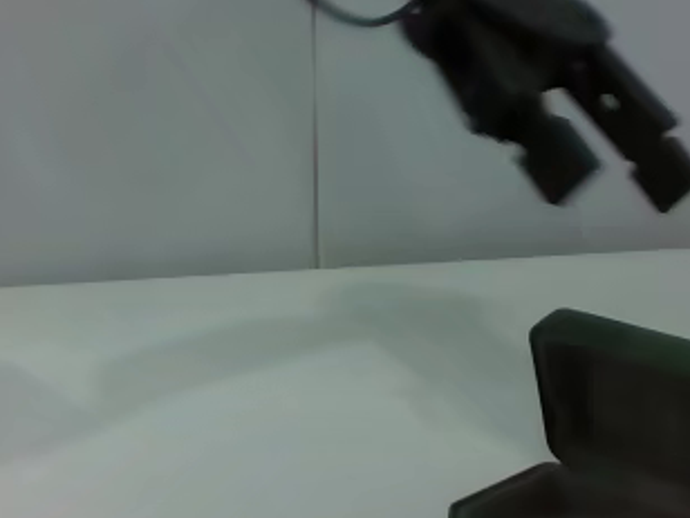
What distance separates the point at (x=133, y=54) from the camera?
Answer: Approximately 77.9 centimetres.
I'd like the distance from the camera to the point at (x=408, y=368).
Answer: Approximately 66.4 centimetres.
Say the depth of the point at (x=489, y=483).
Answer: Approximately 55.1 centimetres.
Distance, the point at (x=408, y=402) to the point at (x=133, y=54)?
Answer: Approximately 28.3 centimetres.
